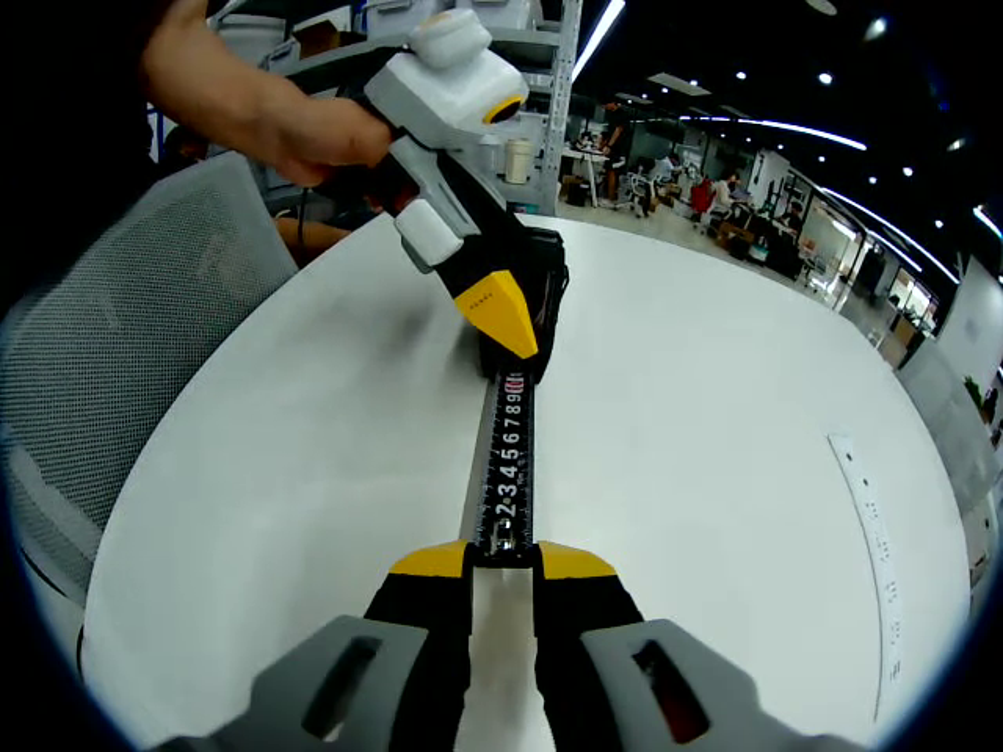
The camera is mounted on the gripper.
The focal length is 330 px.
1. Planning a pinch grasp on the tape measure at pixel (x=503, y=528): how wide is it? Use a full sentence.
The real-world width of the tape measure at pixel (x=503, y=528) is close to 0.021 m.
